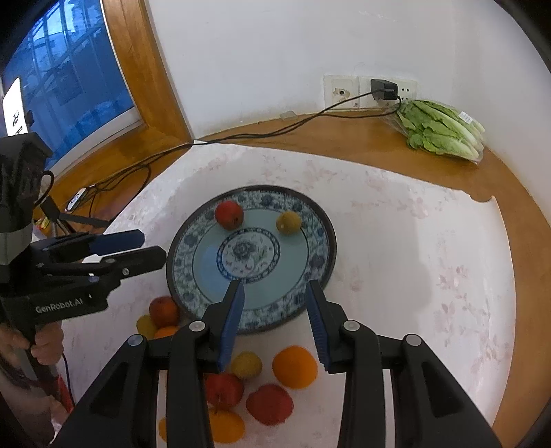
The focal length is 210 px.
(1) Is the small yellow-green fruit located at column 289, row 223 small enough across to fit a 5.8 cm opening? Reply YES or NO.
Solution: YES
(2) Is the red apple located at column 228, row 213 small enough across to fit a 2 cm opening? Reply YES or NO.
Solution: NO
(3) Which is the more faraway one, the red apple located at column 228, row 213 or the orange located at column 293, row 366? Answer in a sentence.
Solution: From the camera's viewpoint, the farther of the red apple located at column 228, row 213 and the orange located at column 293, row 366 is the red apple.
